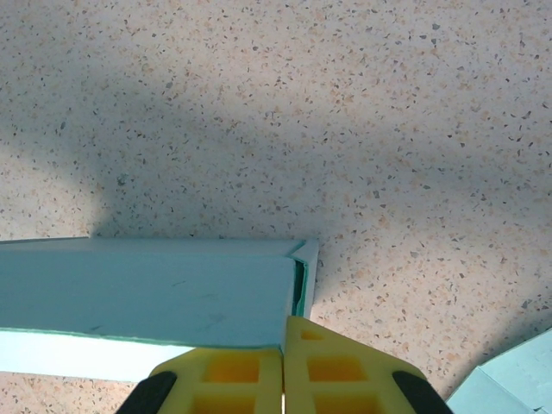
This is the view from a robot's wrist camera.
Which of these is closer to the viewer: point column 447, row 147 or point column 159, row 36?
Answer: point column 447, row 147
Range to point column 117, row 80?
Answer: 24 cm
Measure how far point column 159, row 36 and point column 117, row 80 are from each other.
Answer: 4 cm
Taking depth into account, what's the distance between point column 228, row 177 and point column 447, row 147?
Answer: 13 cm
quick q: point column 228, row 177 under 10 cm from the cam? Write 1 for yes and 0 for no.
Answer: 0
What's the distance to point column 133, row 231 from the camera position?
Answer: 22 cm
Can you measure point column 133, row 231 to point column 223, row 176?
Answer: 7 cm
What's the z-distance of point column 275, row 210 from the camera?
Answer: 21 cm
